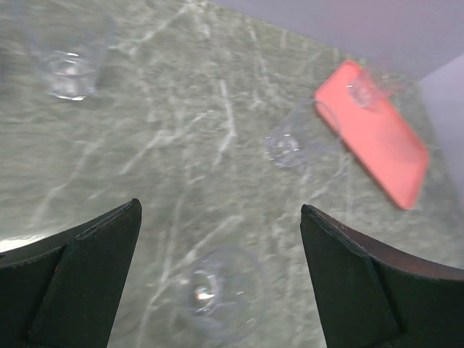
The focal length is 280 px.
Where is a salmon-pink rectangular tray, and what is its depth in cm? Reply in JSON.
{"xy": [375, 133], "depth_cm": 61.4}
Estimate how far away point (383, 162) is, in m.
0.593
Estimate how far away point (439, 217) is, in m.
0.632
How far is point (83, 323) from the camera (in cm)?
9.4
